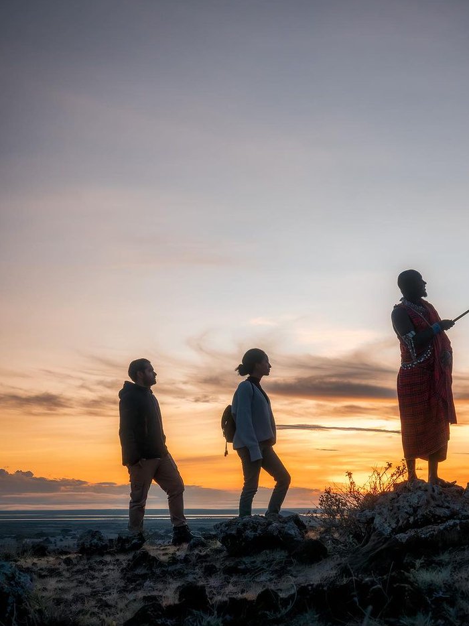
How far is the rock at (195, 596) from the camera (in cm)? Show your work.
Opposite edges: (177, 599), (209, 599)
Real span ≈ 25.0 cm
Span in pixels = 209 − 177 = 32 px
Focal length ≈ 680 px
Depth = focal length × real span ÷ span in pixels = 680 × 25.0 ÷ 32 = 531.2 cm
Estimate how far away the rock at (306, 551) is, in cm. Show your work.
Opposite edges: (290, 553), (327, 553)
Real span ≈ 38.2 cm
Span in pixels = 327 − 290 = 37 px
Depth = focal length × real span ÷ span in pixels = 680 × 38.2 ÷ 37 = 702.1 cm
